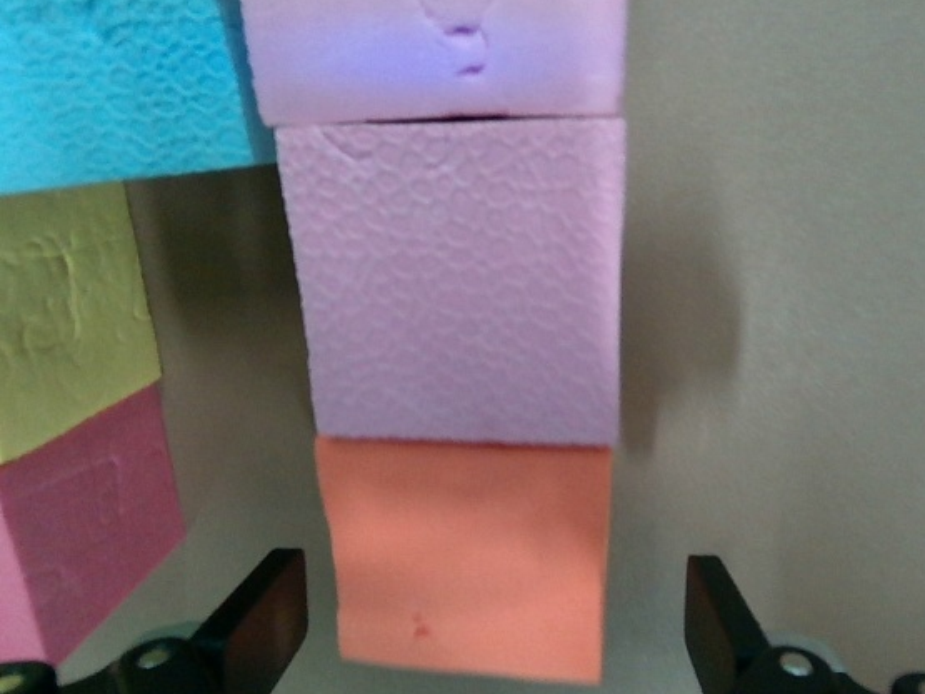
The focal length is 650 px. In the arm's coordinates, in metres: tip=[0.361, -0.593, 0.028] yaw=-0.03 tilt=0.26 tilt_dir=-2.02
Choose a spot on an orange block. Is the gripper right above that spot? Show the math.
Orange block: pixel (472, 546)
Going straight down, the gripper lands at: (498, 588)
Error right in the picture ≈ 0.000 m
Error up in the picture ≈ 0.028 m
Picture right, in the arm's axes = (cos(yaw), sin(yaw)) = (cos(-0.03), sin(-0.03)) = (1.000, -0.030)
Picture up, in the arm's axes = (-sin(yaw), cos(yaw)) = (0.030, 1.000)
Move = error right × picture right + error up × picture up = 0.000 × (1.000, -0.030) + 0.028 × (0.030, 1.000) = (0.001, 0.028) m
Target = tip + move = (0.361, -0.593) + (0.001, 0.028) = (0.362, -0.565) m
Length of the move = √(0.001² + 0.028²) = 0.028 m
Lined up (within 0.02 m)? 0.028 ≥ 0.02, so no
